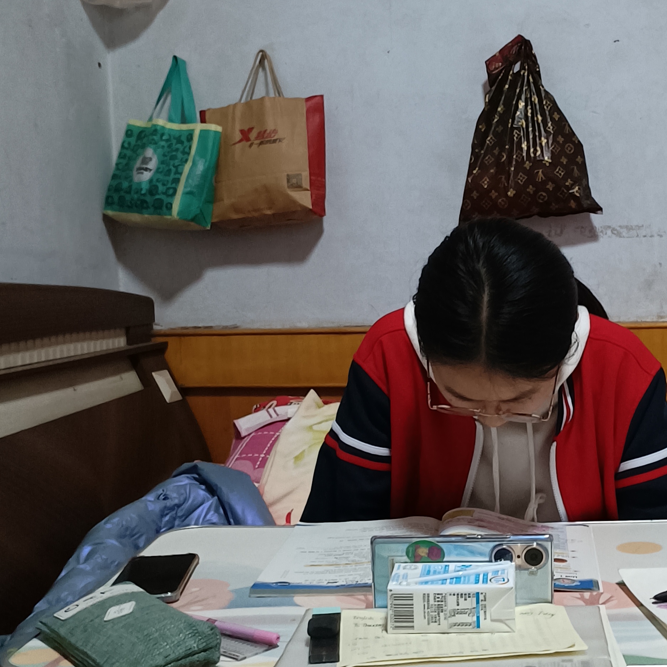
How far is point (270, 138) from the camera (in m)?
2.065
